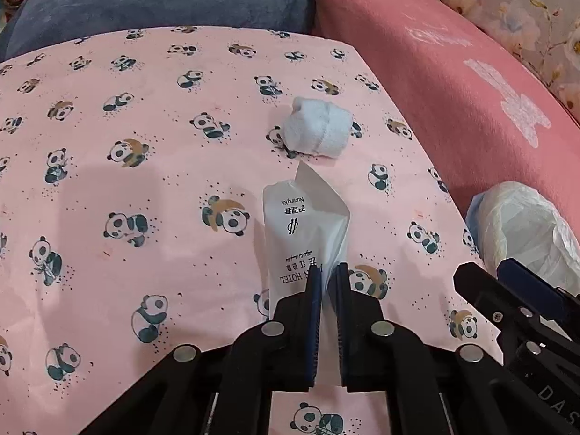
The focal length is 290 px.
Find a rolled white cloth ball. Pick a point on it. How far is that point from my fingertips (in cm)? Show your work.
Where the fingertips would meet: at (327, 273), depth ≈ 13.1 cm
Rolled white cloth ball: at (318, 127), depth ≈ 22.1 cm
Forward = object depth - fingertip depth = 22.1 - 13.1 = 9.0 cm
Right of the fingertips ≈ -0.7 cm
Down from the fingertips ≈ -9.0 cm
Straight-line distance = √(forward² + right² + down²) = √(9.0² + (-0.7)² + (-9.0)²) = 12.7 cm
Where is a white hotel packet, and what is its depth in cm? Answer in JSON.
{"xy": [301, 229], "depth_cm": 13.5}
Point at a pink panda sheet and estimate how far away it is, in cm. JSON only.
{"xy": [116, 155], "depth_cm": 18.7}
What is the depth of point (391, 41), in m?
0.481
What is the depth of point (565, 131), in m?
0.575
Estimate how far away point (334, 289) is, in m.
0.112
